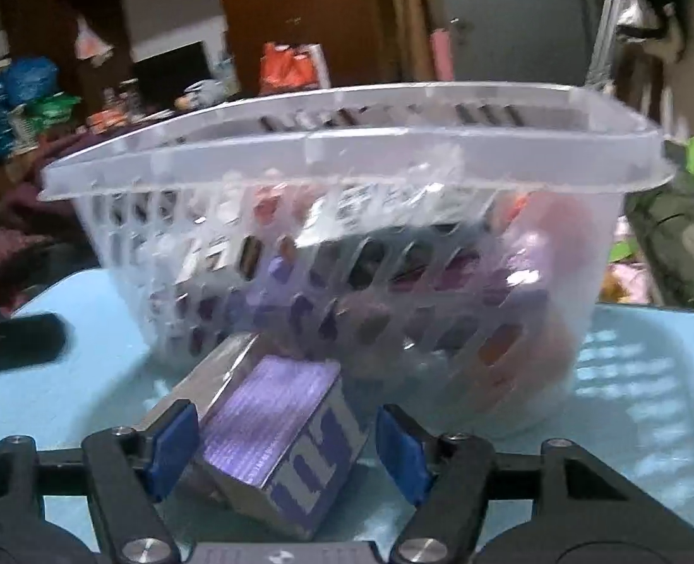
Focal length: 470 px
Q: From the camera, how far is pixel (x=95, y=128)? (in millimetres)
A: around 2626 mm
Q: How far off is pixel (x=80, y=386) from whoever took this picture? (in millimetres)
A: around 247 mm
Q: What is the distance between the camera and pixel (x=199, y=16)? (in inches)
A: around 102.2 in
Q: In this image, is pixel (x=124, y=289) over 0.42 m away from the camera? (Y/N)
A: N
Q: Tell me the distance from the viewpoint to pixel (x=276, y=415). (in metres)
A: around 0.133 m
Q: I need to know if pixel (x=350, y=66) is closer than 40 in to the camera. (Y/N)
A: N
